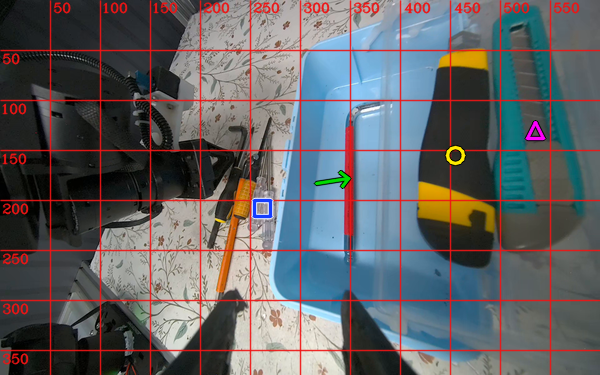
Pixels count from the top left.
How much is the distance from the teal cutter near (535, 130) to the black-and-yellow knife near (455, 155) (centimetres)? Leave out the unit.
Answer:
4.2
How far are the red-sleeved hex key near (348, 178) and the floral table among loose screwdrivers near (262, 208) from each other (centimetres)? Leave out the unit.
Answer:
12.5
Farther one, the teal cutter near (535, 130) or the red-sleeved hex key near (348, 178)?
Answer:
red-sleeved hex key
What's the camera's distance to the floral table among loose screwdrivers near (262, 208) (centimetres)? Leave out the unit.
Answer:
29.8
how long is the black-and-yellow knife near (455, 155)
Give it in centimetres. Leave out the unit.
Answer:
14.2
